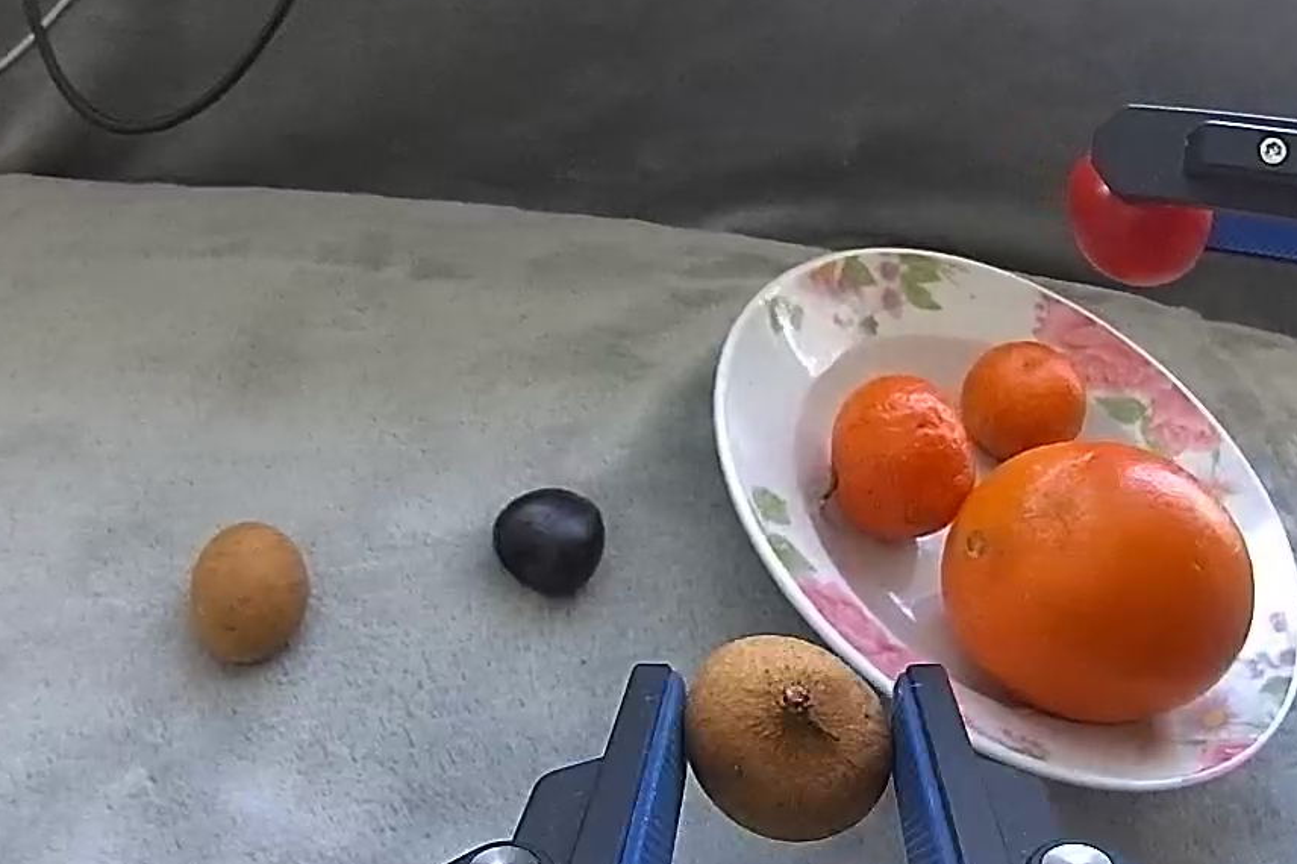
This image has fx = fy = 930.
If sunlight bounced off a mirror at the brown round fruit near (790, 737) and landed on the small brown fruit near (249, 593), which way in the frame would the reflected light travel, left or right?
a. right
b. left
b.
A horizontal scan of the image sees the brown round fruit near (790, 737) before the small brown fruit near (249, 593). At which edge, right or left, does the scan finish?
a. left
b. right
a.
Pulled directly away from the camera, would the brown round fruit near (790, 737) lead the way ahead of the dark plum near (547, 540)?
a. no
b. yes
a.
Were both items moved onto the same ray from the camera without changing their distances, which would be the occluder, the brown round fruit near (790, 737) or the dark plum near (547, 540)?
a. the brown round fruit
b. the dark plum
a.
